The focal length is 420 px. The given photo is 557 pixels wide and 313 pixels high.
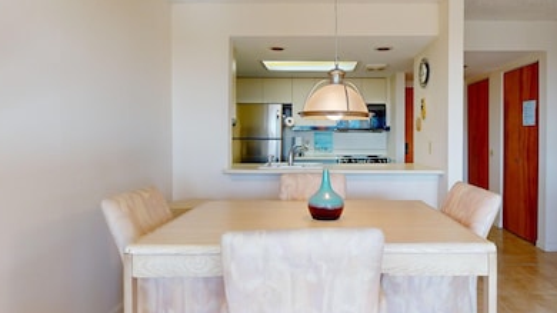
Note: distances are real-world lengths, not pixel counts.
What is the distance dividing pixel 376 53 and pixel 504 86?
1894 millimetres

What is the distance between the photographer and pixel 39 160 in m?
2.02

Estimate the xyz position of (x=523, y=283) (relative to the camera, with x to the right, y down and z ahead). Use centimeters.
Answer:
(196, 102, 322)

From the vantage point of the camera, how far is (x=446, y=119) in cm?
328

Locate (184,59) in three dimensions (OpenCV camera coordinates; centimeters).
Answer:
(-81, -87, 379)

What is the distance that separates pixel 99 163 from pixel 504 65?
4.43m

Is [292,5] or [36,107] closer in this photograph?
[36,107]

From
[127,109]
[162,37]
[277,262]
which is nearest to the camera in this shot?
[277,262]

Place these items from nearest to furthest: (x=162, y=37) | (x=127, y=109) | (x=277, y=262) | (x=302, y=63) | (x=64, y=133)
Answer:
(x=277, y=262), (x=64, y=133), (x=127, y=109), (x=162, y=37), (x=302, y=63)

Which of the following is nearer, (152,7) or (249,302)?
(249,302)

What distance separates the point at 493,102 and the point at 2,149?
16.9 ft

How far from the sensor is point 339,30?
3577mm

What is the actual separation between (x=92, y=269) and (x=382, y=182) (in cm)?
229

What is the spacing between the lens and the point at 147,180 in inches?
129

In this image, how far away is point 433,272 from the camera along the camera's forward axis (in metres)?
1.55

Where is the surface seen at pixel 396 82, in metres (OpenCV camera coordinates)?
(1.64, -1.03, 5.64)

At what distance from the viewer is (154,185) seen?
11.2 feet

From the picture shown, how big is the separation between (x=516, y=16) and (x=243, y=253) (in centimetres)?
388

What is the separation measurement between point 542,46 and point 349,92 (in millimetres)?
3045

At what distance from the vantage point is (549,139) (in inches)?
158

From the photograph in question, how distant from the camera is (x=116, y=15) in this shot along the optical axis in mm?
2727

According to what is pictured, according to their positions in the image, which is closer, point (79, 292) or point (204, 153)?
point (79, 292)

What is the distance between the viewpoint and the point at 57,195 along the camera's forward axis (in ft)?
7.12
